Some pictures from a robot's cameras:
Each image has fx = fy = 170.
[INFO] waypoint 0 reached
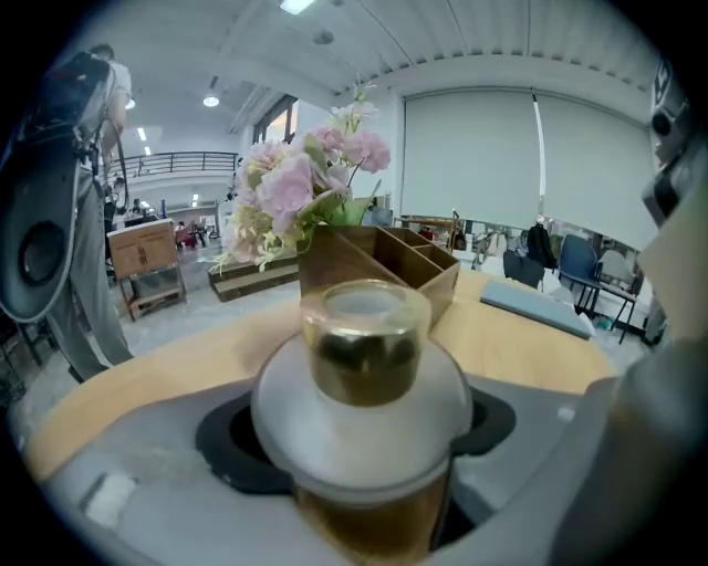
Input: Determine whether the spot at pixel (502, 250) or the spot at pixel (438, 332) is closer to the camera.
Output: spot at pixel (438, 332)
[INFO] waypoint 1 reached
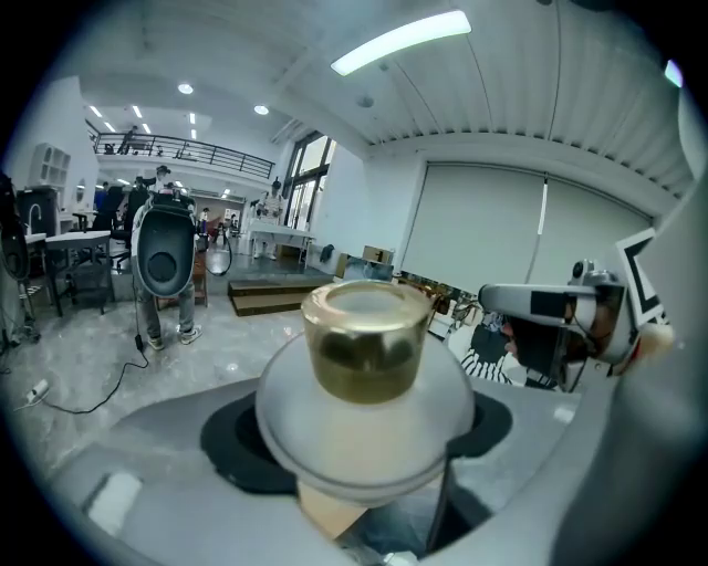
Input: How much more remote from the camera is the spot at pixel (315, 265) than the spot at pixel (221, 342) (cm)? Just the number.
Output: 223
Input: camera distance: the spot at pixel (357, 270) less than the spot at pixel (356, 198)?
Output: Yes.
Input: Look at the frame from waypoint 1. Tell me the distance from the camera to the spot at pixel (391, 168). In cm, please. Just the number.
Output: 232
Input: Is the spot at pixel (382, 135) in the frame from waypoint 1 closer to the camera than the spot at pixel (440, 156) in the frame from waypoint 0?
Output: No.
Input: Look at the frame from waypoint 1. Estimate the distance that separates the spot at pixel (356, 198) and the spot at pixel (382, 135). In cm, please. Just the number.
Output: 114
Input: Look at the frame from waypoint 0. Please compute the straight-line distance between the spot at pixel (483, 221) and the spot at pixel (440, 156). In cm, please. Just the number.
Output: 93
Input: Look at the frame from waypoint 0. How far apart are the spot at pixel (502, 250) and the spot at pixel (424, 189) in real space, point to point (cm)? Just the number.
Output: 115
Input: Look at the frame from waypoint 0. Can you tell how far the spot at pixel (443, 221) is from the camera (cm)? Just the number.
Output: 149
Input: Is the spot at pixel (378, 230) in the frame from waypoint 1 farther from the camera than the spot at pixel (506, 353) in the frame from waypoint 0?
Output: Yes.
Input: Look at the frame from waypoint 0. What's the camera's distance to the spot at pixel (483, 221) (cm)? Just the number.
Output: 156
